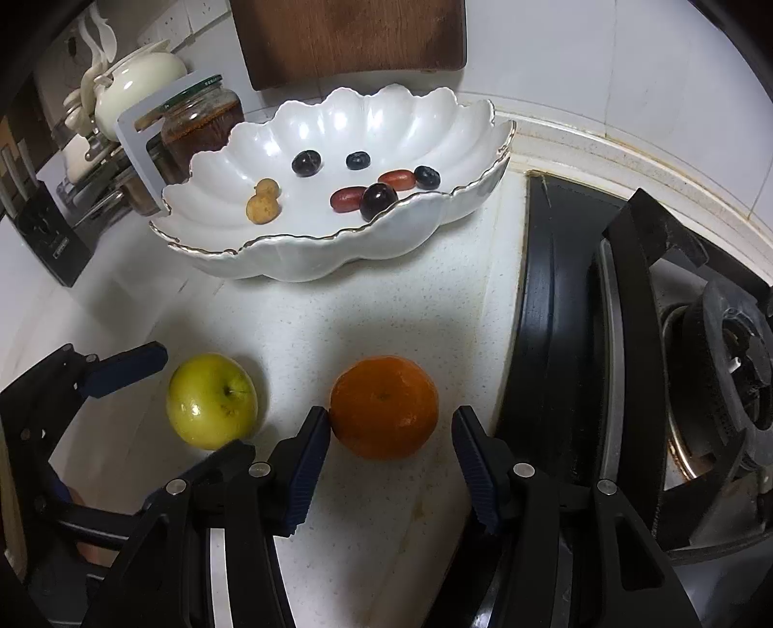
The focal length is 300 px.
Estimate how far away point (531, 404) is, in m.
0.128
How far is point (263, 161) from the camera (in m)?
0.258
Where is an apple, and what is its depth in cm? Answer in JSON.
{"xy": [210, 395], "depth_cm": 11.0}
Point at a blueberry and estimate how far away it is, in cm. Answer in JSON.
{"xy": [428, 179], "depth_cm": 20.5}
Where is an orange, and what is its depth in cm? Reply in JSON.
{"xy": [385, 400], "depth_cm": 10.7}
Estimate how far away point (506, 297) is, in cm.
16.5
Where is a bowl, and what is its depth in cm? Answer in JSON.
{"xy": [404, 129], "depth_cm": 25.8}
